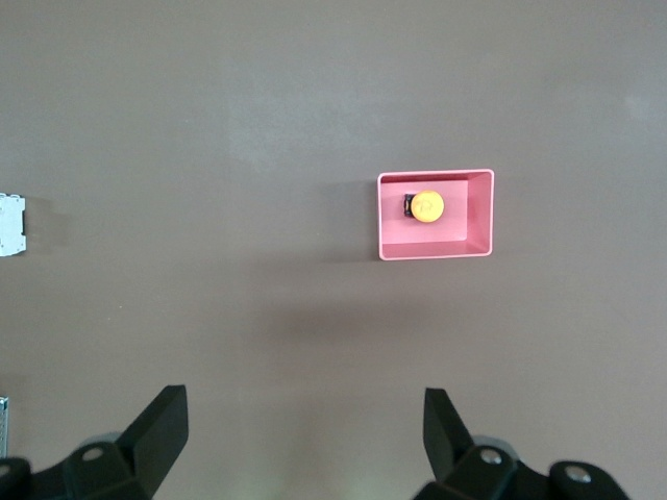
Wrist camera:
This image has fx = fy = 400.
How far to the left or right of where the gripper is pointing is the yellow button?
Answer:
Right by 0.124 m.
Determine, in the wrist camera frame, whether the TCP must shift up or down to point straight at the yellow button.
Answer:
Up.
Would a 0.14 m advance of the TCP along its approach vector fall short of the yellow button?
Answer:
Yes.
